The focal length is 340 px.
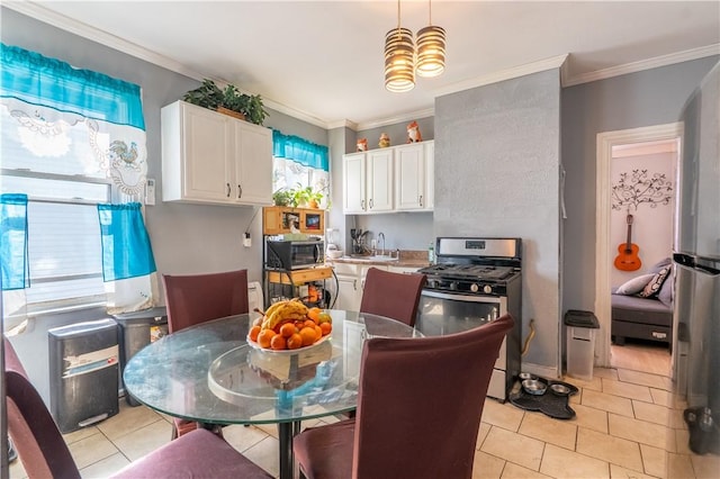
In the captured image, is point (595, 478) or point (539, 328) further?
point (539, 328)

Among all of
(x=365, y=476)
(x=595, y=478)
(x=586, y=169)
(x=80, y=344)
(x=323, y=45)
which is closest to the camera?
(x=365, y=476)

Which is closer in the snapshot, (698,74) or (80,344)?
(80,344)

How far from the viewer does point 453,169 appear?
3320 mm

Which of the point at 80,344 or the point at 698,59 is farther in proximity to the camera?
the point at 698,59

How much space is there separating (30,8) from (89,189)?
3.73ft

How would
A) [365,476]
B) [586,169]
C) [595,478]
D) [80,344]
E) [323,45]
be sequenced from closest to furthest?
1. [365,476]
2. [595,478]
3. [80,344]
4. [323,45]
5. [586,169]

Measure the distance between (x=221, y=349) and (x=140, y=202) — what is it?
1727 millimetres

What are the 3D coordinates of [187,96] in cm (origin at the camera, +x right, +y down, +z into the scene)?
(-145, -121, 284)

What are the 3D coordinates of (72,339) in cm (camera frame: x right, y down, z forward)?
(-178, 62, 210)

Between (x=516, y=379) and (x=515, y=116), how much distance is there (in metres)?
2.24

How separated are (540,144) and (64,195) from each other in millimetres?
3634

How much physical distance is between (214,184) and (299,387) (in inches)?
88.1

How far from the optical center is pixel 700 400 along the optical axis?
3.19 ft

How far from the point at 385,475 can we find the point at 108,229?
2.55 metres

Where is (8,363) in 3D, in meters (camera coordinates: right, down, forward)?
(-0.90, 0.32, 0.87)

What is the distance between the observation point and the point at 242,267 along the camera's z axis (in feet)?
11.4

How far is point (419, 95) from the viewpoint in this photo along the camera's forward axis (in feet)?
11.7

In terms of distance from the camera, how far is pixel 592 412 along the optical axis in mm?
2334

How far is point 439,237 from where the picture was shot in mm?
3387

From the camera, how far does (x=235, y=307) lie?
2238mm

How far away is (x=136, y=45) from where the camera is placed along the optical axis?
259 centimetres

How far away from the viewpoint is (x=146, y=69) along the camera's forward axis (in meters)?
2.72
